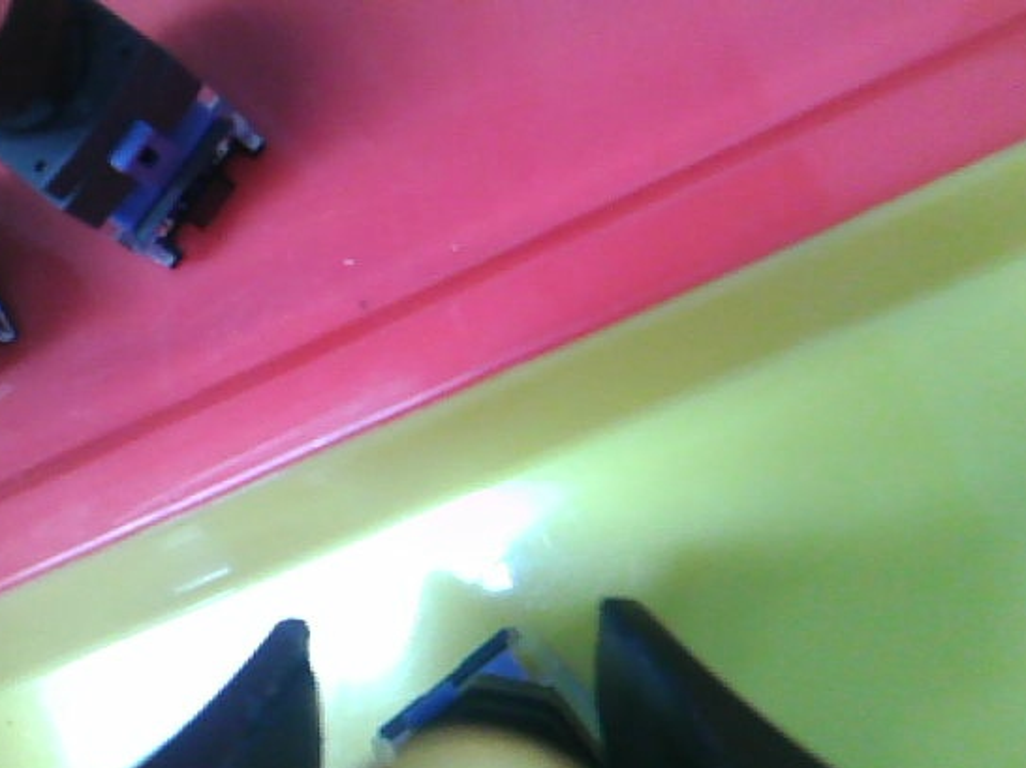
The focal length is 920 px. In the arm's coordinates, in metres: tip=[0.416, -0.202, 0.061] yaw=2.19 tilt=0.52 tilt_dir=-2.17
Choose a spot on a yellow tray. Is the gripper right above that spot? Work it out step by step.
Yellow tray: pixel (797, 459)
Spot straight below the gripper: (470, 683)
Error right in the image: about 0.047 m
Error up in the image: about 0.030 m
Image right, in the arm's axes = (cos(yaw), sin(yaw)) = (cos(2.19), sin(2.19)) = (-0.580, 0.814)
Image up, in the arm's axes = (-sin(yaw), cos(yaw)) = (-0.814, -0.580)
Move = error right * image right + error up * image up = 0.047 * (-0.580, 0.814) + 0.030 * (-0.814, -0.580) = (-0.052, 0.021) m
Target = tip + move = (0.416, -0.202) + (-0.052, 0.021) = (0.364, -0.181) m
Length of the move = sqrt((-0.052)^2 + 0.021^2) = 0.056 m
Lined up (within 0.02 m)? 0.056 >= 0.02, so no
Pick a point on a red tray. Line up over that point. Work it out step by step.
Red tray: pixel (487, 179)
Spot straight below the gripper: (470, 683)
Error right in the image: about -0.002 m
Error up in the image: about 0.082 m
Image right, in the arm's axes = (cos(yaw), sin(yaw)) = (cos(2.19), sin(2.19)) = (-0.580, 0.814)
Image up, in the arm's axes = (-sin(yaw), cos(yaw)) = (-0.814, -0.580)
Move = error right * image right + error up * image up = -0.002 * (-0.580, 0.814) + 0.082 * (-0.814, -0.580) = (-0.066, -0.049) m
Target = tip + move = (0.416, -0.202) + (-0.066, -0.049) = (0.350, -0.251) m
Length of the move = sqrt((-0.066)^2 + (-0.049)^2) = 0.082 m
Lined up before the move (within 0.02 m)? 0.082 >= 0.02, so no
